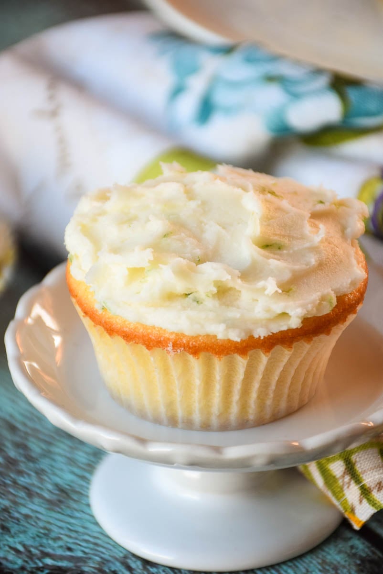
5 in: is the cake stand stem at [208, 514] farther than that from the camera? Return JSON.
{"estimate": true}
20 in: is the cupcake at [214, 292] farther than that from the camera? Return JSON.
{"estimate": false}
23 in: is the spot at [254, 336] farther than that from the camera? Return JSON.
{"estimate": false}
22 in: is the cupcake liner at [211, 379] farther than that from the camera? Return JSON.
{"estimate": false}
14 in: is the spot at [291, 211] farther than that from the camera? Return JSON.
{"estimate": false}
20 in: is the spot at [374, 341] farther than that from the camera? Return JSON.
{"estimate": false}
